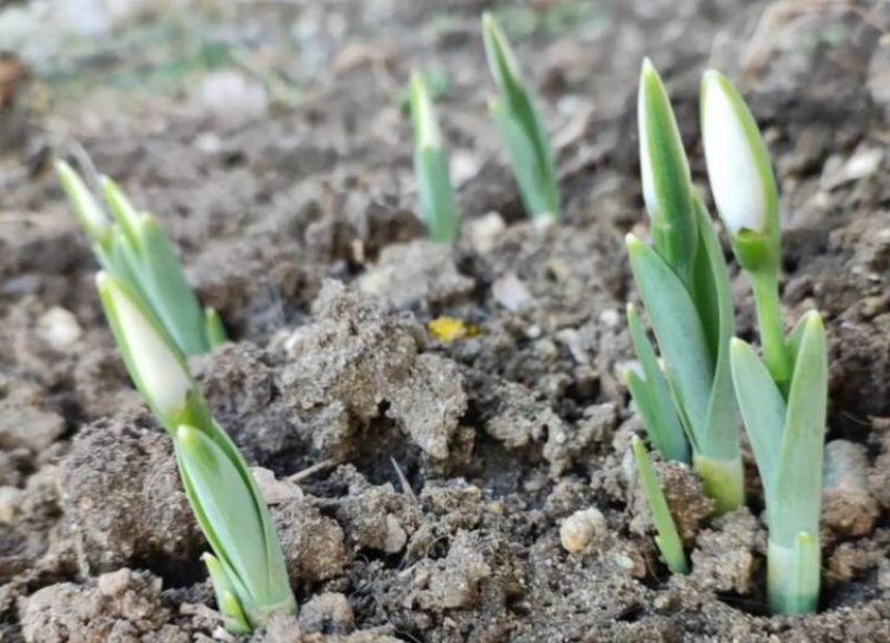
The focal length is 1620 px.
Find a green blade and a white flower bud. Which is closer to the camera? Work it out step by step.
Green blade: at (716, 337), depth ~ 23.5 cm
White flower bud: at (735, 158), depth ~ 21.2 cm
Comparison: 21.2 < 23.5
Closer: white flower bud
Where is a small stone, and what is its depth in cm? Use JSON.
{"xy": [847, 490], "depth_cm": 24.5}
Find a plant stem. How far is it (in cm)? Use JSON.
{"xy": [772, 327], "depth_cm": 22.3}
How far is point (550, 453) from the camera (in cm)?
26.3
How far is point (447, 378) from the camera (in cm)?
26.7
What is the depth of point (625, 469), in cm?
25.6
